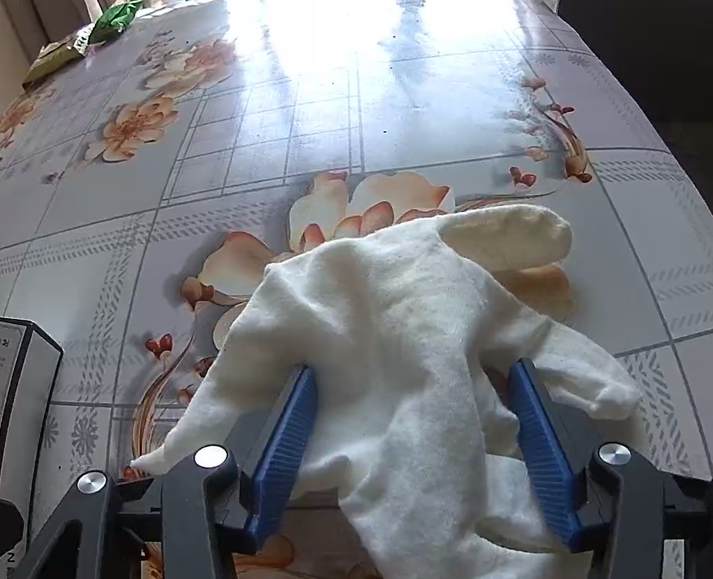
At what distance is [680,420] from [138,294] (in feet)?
0.682

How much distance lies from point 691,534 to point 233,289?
15.9 cm

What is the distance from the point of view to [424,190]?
6.64 inches

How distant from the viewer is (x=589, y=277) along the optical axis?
0.135m

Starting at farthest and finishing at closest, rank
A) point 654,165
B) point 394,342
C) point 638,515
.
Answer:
point 654,165 → point 394,342 → point 638,515

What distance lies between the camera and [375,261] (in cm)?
11.9

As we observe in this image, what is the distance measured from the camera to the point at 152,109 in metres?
0.249

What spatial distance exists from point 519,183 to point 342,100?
0.353ft

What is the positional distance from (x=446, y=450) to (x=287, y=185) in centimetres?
13.6

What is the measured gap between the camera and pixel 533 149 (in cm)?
17.1

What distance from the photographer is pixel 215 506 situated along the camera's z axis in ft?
0.227

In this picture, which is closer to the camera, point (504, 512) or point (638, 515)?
point (638, 515)

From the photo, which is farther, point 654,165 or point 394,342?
point 654,165

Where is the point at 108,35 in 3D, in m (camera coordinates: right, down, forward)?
(-0.301, -0.286, 0.372)

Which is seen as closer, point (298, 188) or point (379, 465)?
point (379, 465)

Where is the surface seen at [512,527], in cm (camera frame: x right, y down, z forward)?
(3.3, 5.4, 8.1)

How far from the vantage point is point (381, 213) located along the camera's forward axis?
166mm

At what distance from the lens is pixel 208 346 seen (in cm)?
14.8

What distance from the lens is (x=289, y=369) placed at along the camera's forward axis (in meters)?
0.116

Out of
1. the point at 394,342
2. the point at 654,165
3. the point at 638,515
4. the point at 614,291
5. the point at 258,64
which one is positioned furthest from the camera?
the point at 258,64

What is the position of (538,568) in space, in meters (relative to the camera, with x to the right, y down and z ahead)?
(0.037, 0.062, 0.073)

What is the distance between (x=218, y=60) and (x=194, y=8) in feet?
0.594

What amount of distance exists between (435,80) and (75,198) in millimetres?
221
